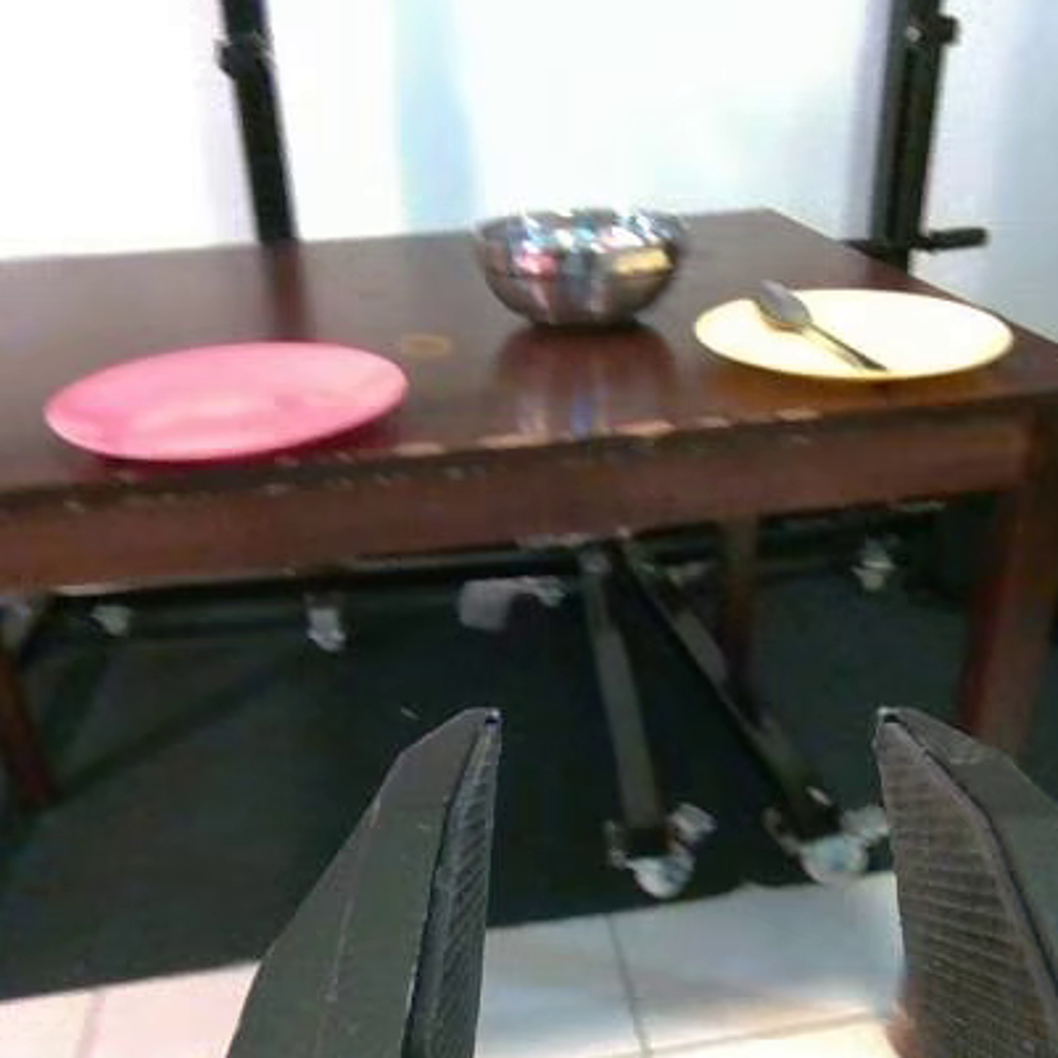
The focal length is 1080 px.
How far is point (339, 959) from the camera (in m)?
0.073
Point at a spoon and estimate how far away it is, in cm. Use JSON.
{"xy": [784, 307], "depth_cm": 74.5}
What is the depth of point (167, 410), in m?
0.640
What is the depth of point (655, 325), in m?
0.775
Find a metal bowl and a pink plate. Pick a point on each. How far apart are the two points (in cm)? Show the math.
Metal bowl: pixel (579, 267), depth ≈ 74.2 cm
Pink plate: pixel (220, 399), depth ≈ 65.7 cm
Offset in the image plane ≈ 24.5 cm
Depth offset = 74.2 − 65.7 = 8.5 cm
Distance = √(offset in the image plane² + depth offset²) = √(24.5² + 8.5²) = 25.9 cm
